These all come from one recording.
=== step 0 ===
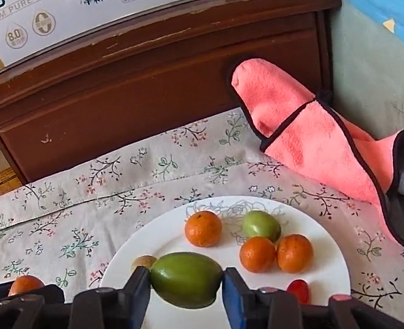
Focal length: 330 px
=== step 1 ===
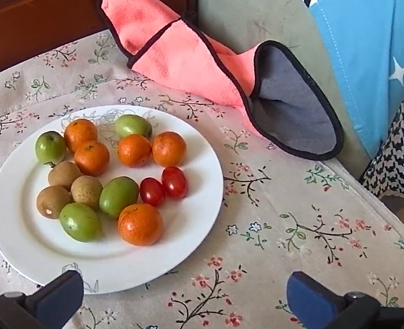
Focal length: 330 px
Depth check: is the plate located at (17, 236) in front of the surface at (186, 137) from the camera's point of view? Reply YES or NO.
YES
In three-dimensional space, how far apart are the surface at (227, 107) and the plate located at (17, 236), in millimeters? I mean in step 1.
Between the surface at (227, 107) and the plate located at (17, 236), the distance is 253 millimeters.
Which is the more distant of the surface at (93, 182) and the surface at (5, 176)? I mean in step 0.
Between the surface at (93, 182) and the surface at (5, 176), the object deeper in the scene is the surface at (5, 176).
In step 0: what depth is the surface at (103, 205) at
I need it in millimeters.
From where the picture was taken, the surface at (103, 205) is about 396 millimeters away.
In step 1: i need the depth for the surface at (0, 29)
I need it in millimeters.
The surface at (0, 29) lies at roughly 334 millimeters from the camera.
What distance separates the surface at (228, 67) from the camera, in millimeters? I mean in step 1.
Measured from the camera, the surface at (228, 67) is 378 millimeters away.
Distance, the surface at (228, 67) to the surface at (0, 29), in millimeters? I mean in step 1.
The distance of the surface at (228, 67) from the surface at (0, 29) is about 280 millimeters.
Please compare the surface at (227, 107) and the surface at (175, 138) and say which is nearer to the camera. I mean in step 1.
Of the two, the surface at (227, 107) and the surface at (175, 138), the one nearest the camera is the surface at (175, 138).
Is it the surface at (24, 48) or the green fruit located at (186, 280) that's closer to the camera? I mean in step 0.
Of the surface at (24, 48) and the green fruit located at (186, 280), the shallower in depth is the green fruit located at (186, 280).
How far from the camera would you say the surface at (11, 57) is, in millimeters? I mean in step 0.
From the look of it, the surface at (11, 57) is 378 millimeters from the camera.
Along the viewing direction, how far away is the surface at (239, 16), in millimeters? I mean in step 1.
From the lens, the surface at (239, 16) is about 395 millimeters away.
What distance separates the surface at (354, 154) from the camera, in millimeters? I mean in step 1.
From the lens, the surface at (354, 154) is about 323 millimeters away.
